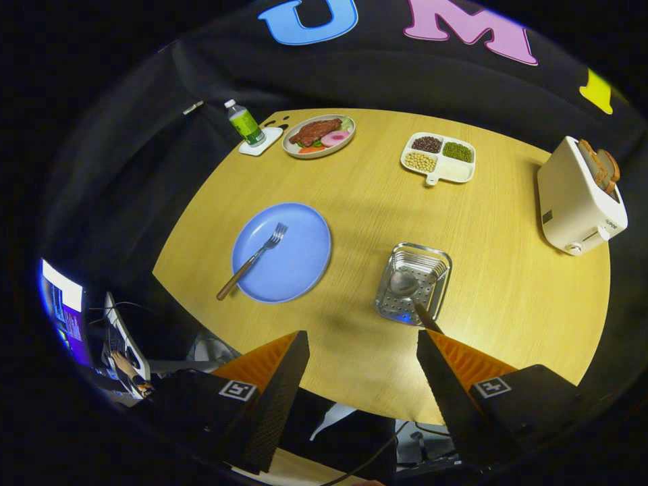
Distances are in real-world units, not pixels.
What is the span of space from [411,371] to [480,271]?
0.213 metres

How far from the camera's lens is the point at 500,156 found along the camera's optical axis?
36.9 cm

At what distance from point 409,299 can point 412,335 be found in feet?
0.215

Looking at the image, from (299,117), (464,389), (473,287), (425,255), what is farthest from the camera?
(299,117)

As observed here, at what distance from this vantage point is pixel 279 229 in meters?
0.425

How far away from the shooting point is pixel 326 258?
1.153 ft

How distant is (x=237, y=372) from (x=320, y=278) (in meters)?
0.277

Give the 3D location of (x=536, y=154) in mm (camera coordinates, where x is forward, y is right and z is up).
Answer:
(338, 555, 297)

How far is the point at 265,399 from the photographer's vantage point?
0.220ft

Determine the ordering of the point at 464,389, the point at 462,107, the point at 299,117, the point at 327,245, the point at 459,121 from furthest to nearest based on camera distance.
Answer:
the point at 299,117
the point at 459,121
the point at 462,107
the point at 327,245
the point at 464,389

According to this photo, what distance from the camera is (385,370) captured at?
0.266m

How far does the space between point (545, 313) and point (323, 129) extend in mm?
686

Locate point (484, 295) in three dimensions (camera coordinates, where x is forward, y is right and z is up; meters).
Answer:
(0.267, 0.246, -0.093)

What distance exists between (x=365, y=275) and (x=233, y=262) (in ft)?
0.831

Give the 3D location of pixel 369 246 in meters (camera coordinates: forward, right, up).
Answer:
(0.362, 0.075, -0.007)

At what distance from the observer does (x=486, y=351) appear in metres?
0.226

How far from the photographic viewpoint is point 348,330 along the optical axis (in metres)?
0.311

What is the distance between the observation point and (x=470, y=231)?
0.321m

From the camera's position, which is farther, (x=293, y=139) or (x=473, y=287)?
(x=293, y=139)

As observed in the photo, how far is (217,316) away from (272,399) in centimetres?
39.7

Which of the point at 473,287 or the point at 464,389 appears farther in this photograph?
the point at 473,287

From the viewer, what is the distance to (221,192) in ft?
1.826

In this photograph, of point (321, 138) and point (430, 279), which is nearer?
point (430, 279)
